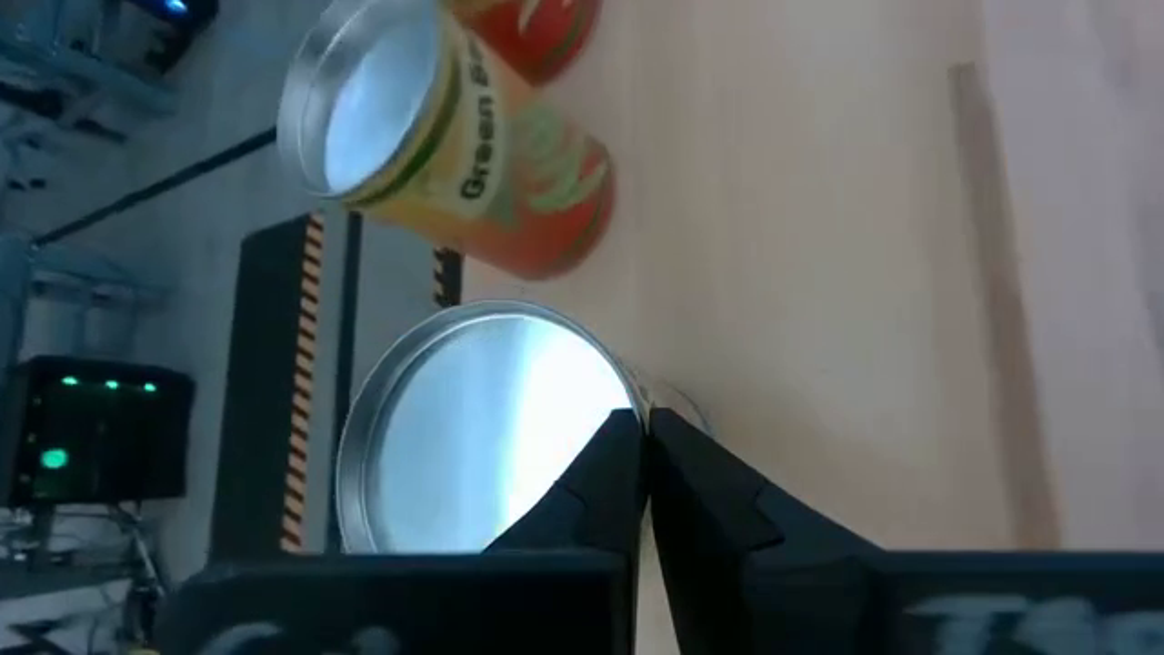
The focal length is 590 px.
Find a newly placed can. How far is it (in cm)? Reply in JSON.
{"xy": [422, 137], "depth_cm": 15.9}
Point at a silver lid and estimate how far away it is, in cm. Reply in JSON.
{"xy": [366, 62], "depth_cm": 17.3}
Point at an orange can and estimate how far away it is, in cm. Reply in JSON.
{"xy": [535, 30], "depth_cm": 23.8}
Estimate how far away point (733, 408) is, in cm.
19.4
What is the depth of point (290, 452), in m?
1.845
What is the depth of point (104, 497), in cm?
204.5
